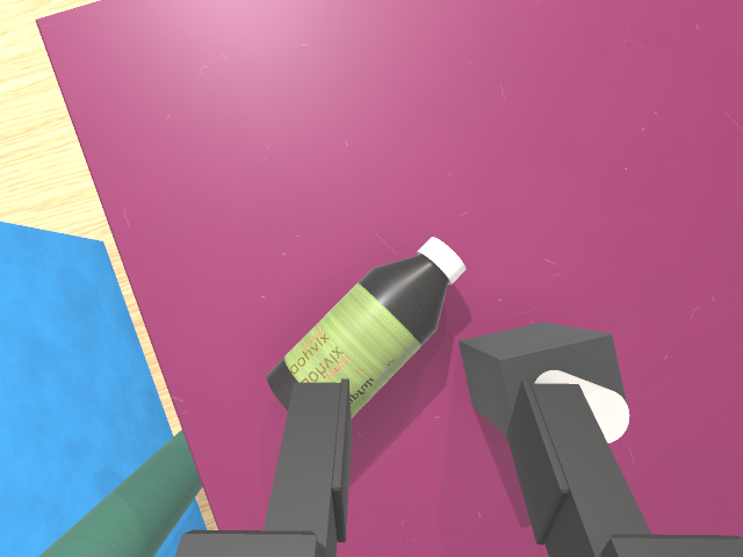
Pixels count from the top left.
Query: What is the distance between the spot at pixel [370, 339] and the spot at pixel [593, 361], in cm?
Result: ~11.9 cm
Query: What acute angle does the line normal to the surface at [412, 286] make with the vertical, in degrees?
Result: ~32 deg
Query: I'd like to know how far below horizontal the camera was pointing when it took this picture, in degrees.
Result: ~86 deg
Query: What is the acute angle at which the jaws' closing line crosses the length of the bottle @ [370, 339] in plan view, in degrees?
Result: ~45 deg
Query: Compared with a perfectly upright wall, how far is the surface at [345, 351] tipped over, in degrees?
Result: ~77 deg
